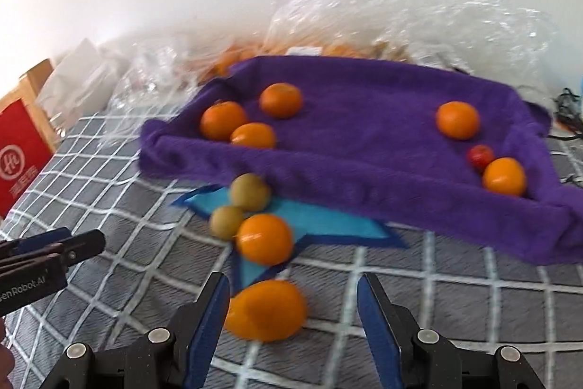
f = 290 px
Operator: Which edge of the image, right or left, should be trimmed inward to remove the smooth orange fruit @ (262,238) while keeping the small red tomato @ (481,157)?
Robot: left
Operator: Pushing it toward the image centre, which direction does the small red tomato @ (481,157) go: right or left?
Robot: left
